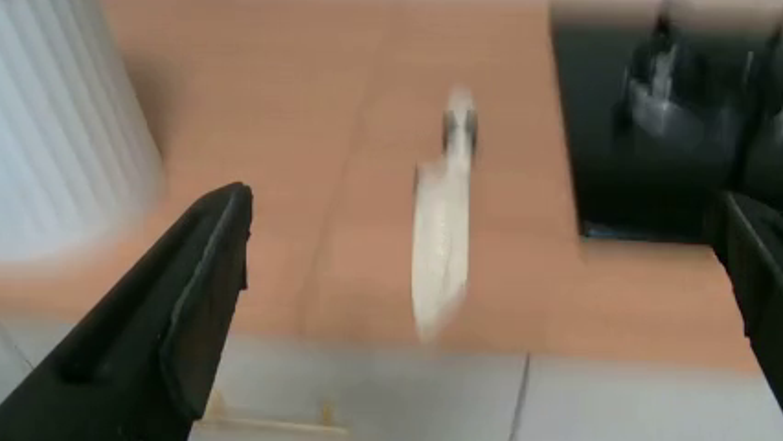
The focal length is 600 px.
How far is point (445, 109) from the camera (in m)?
0.591
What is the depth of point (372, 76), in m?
0.629
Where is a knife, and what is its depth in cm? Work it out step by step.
Pixel: (442, 230)
Opposite edges: (415, 214), (470, 217)
Apparent span = sqrt((470 - 415)**2 + (217 - 214)**2) = 55 px
True span ~ 4.3 cm
Depth = focal length * true span / apparent span = 600 * 4.3 / 55 = 46.9 cm
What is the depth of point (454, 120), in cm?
54.7
